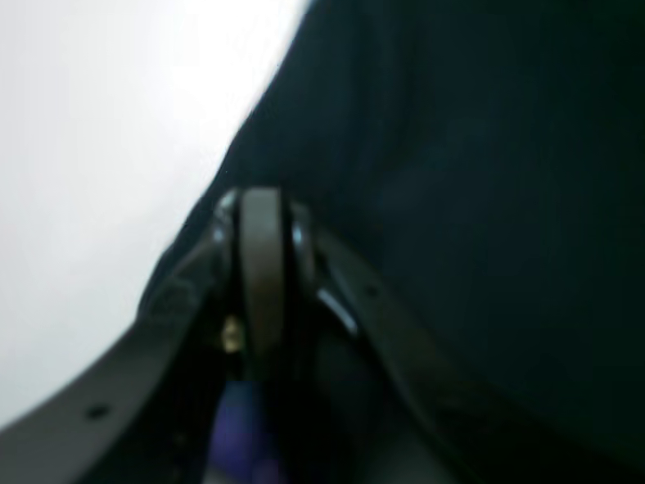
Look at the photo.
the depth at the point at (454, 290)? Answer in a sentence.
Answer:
The estimated depth of the point at (454, 290) from the camera is 15.5 cm.
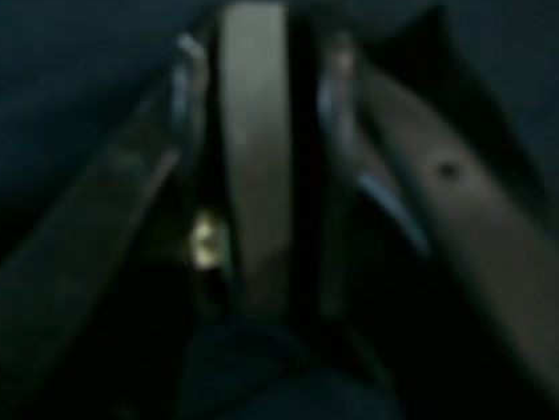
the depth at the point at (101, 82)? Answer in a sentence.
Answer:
The estimated depth of the point at (101, 82) from the camera is 20.8 cm.
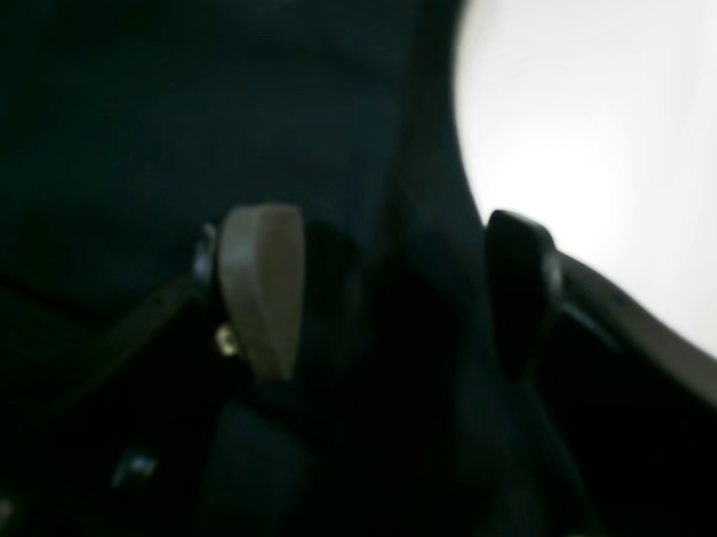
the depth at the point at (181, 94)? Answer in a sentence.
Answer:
The estimated depth of the point at (181, 94) from the camera is 12.3 cm.
